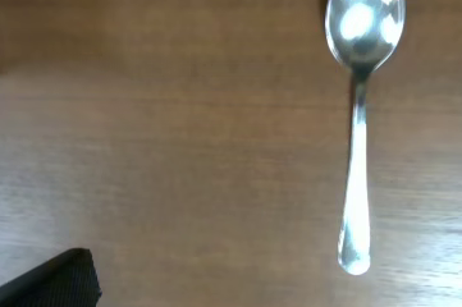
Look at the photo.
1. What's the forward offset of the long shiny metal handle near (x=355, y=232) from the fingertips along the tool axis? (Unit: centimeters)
14.1cm.
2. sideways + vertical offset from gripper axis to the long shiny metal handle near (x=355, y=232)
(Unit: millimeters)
41mm right / 107mm down.
